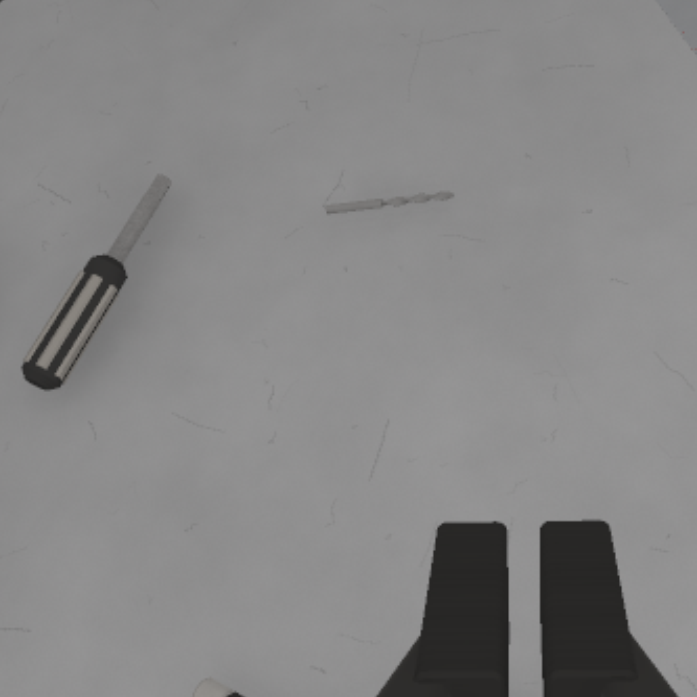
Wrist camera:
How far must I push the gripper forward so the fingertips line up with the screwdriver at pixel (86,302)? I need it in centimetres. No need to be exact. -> 26 cm.
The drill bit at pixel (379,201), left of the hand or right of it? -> Left.
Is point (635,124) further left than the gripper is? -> No.
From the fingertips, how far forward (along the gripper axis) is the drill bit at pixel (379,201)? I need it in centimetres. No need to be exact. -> 29 cm.
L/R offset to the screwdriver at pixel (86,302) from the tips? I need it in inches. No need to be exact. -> Left 6 in.
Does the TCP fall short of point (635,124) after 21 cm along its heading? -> Yes.
